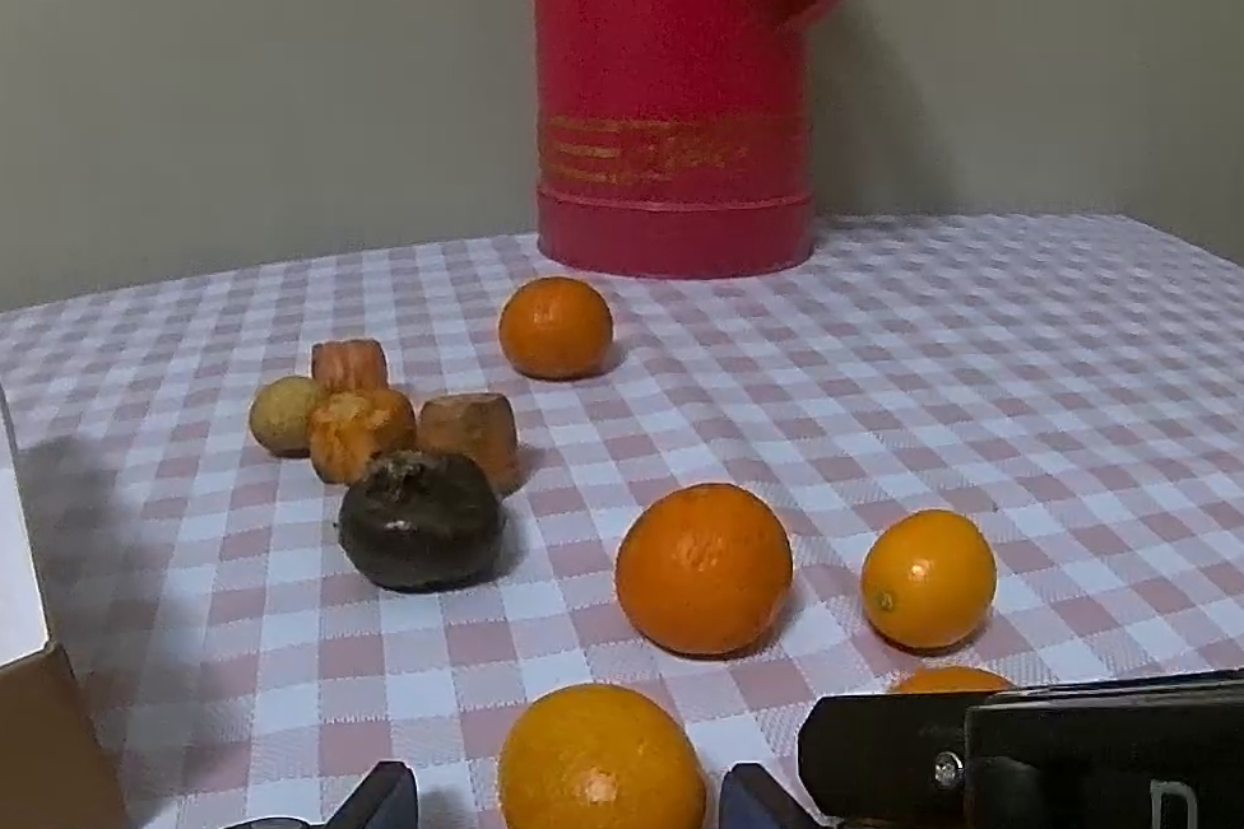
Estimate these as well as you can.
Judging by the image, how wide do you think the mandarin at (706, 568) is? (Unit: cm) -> The mandarin at (706, 568) is roughly 3.7cm across.
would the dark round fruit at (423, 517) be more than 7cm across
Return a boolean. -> false
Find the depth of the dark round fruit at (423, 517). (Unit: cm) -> From the lens, the dark round fruit at (423, 517) is about 22.8cm away.
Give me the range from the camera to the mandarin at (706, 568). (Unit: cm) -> The mandarin at (706, 568) lies at roughly 19.7cm from the camera.
